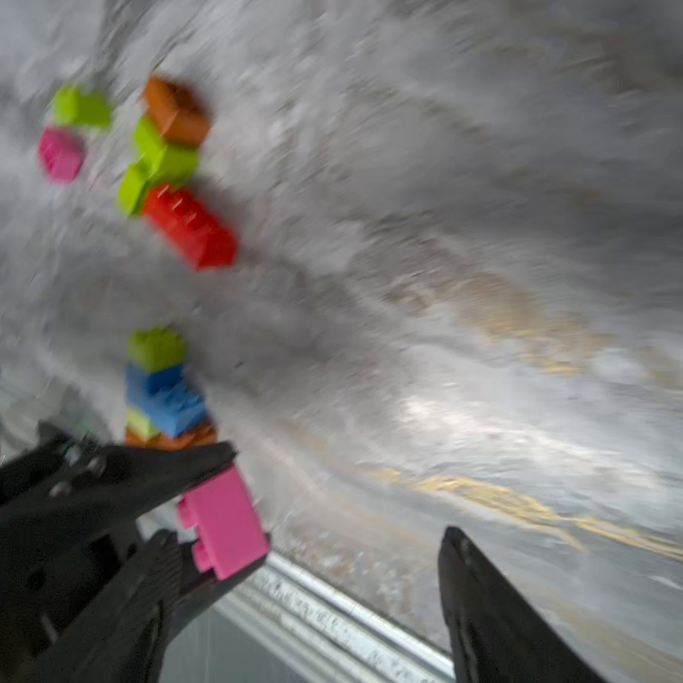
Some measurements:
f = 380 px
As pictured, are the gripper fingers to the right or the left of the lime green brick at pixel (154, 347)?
Right.
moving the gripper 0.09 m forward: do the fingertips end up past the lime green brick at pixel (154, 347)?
No.
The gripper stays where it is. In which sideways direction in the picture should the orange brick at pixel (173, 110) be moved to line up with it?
Right.
